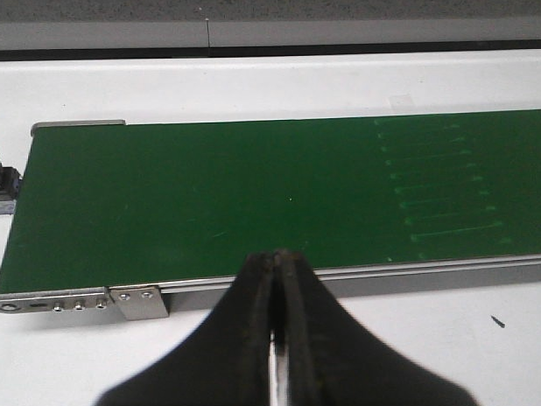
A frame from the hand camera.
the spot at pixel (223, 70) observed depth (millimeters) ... 521
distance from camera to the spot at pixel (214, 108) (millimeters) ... 490
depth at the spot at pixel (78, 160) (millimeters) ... 362
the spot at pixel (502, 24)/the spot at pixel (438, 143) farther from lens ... spot at pixel (502, 24)
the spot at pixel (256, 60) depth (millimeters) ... 534
